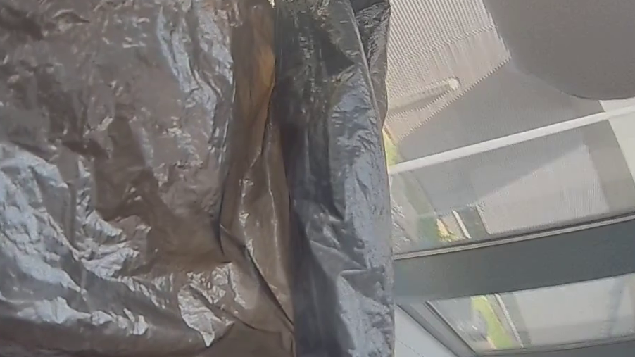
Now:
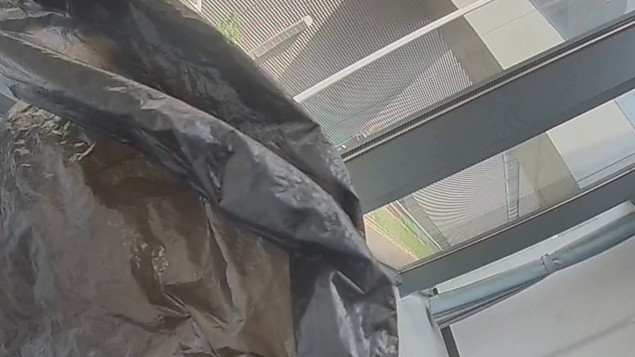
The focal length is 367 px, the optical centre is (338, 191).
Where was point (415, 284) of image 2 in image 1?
out of view
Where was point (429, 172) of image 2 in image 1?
[536, 279]
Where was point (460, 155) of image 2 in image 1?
[566, 273]
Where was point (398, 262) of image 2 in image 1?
[475, 344]
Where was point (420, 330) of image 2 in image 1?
out of view
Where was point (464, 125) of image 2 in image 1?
[576, 248]
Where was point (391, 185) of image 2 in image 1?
[496, 279]
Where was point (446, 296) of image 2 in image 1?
out of view
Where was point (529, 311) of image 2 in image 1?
out of view
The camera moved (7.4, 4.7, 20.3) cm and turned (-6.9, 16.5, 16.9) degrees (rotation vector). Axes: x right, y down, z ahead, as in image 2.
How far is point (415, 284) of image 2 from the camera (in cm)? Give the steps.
Match in image 1: out of view, so can't triangulate
Estimated depth ≈ 229.4 cm
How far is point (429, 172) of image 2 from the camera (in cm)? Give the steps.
Match in image 1: (536, 279)
Lens distortion: too large to triangulate
Estimated depth ≈ 90.7 cm
